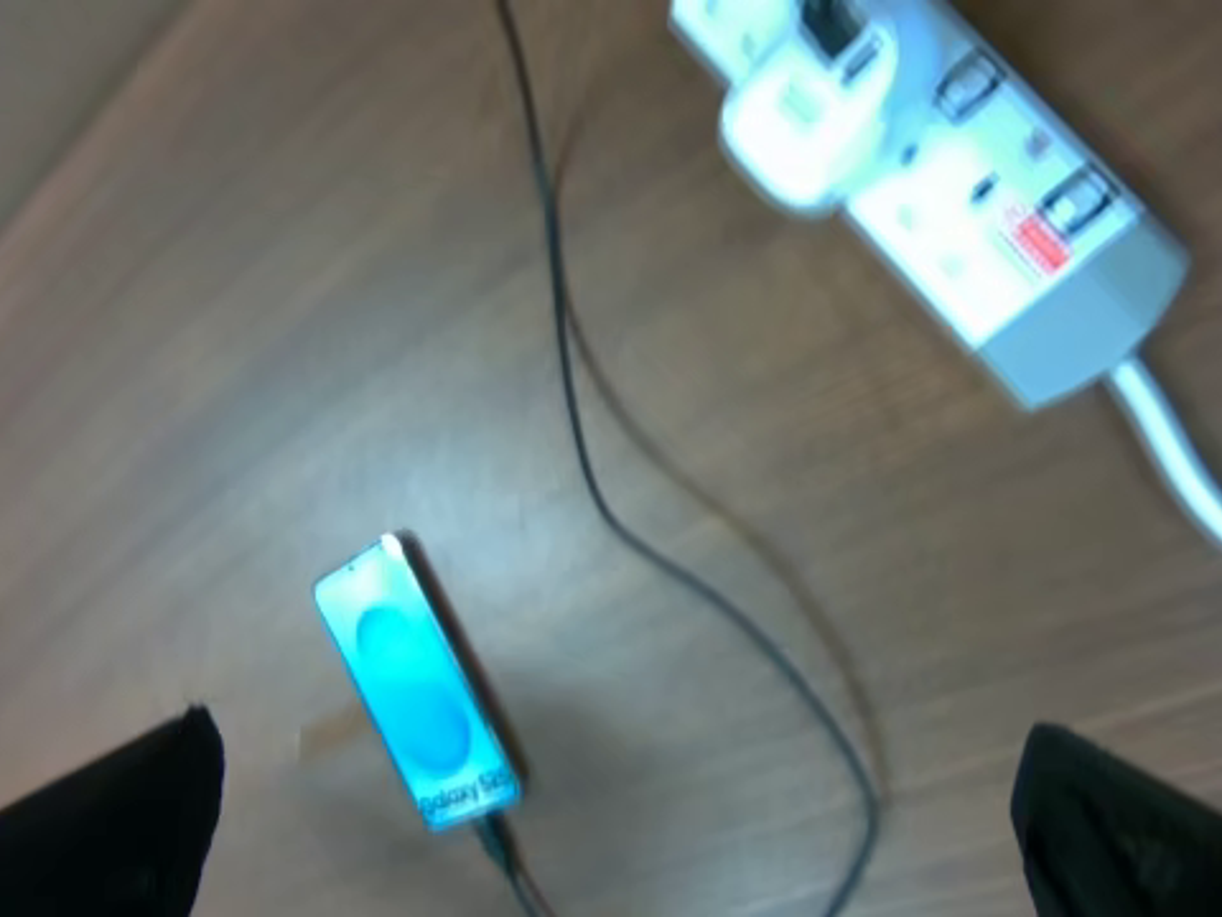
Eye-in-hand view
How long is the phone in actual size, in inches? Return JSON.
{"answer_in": 5.7}
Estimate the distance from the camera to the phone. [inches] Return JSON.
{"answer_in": 16.8}
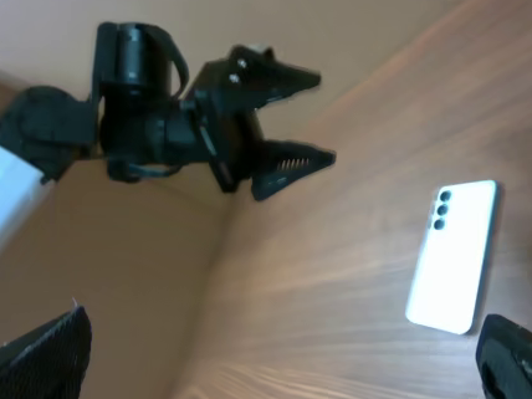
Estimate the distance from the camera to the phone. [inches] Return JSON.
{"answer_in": 15.1}
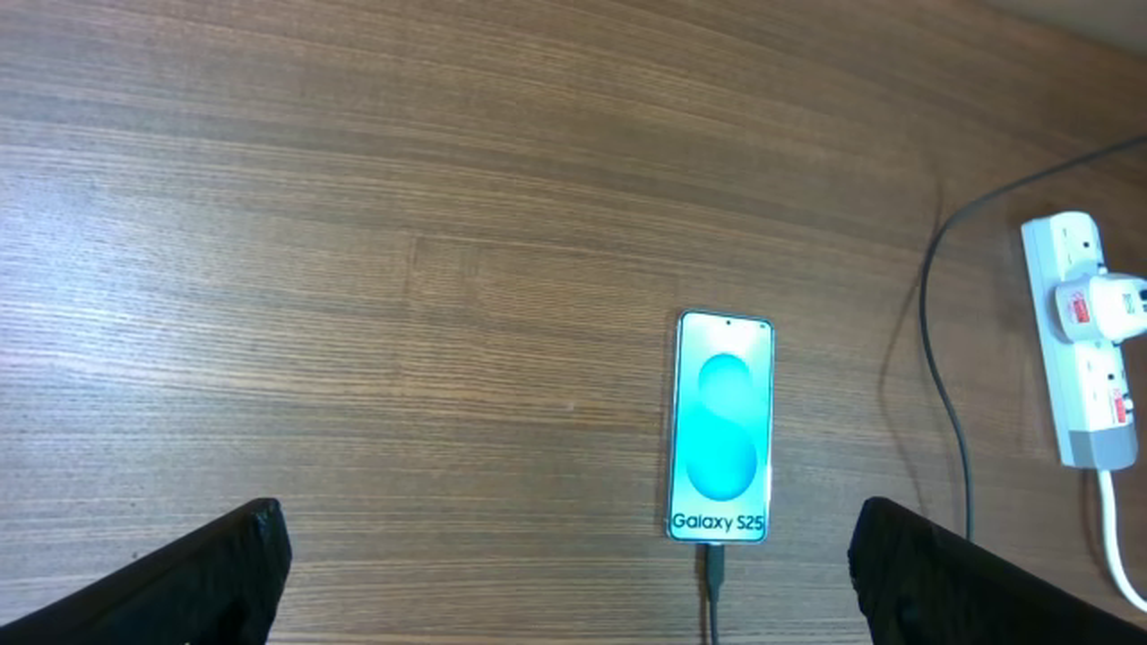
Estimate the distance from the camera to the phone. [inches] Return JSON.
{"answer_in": 15.0}
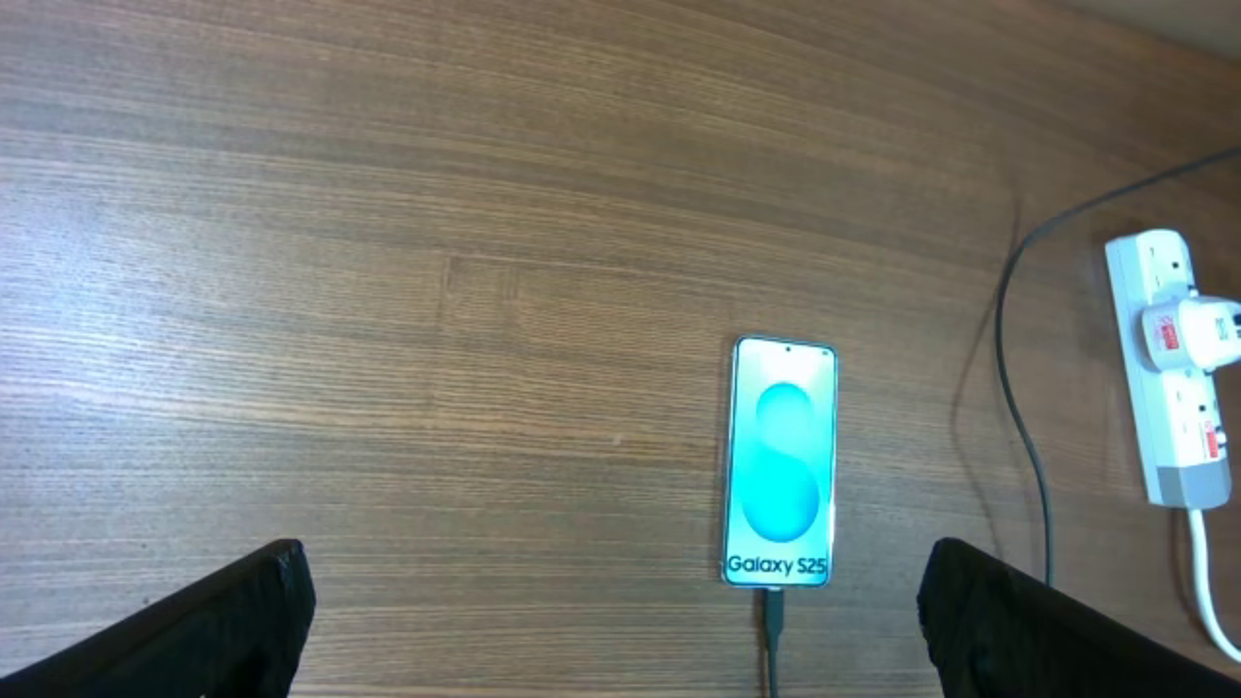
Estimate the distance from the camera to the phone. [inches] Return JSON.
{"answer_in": 15.0}
